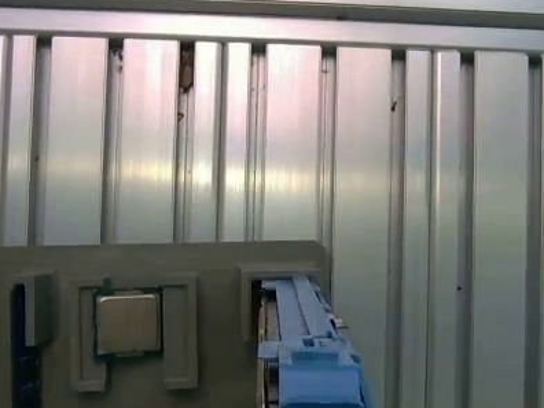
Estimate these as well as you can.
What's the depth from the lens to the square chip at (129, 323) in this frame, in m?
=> 0.281
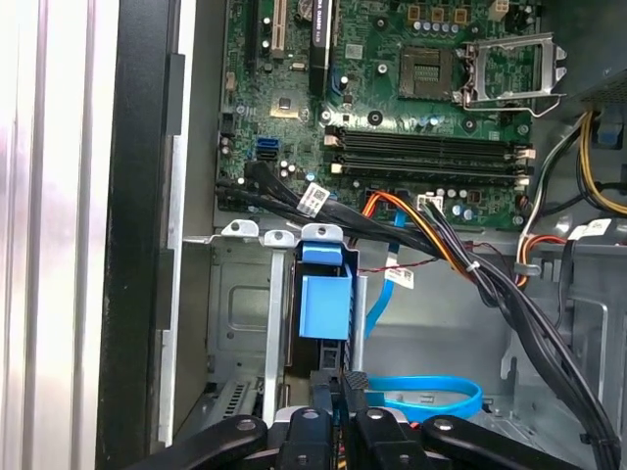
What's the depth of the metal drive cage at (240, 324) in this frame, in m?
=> 0.318
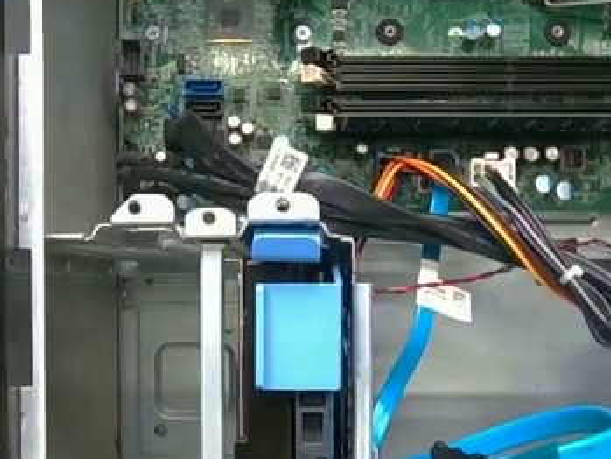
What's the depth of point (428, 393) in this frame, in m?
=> 0.323
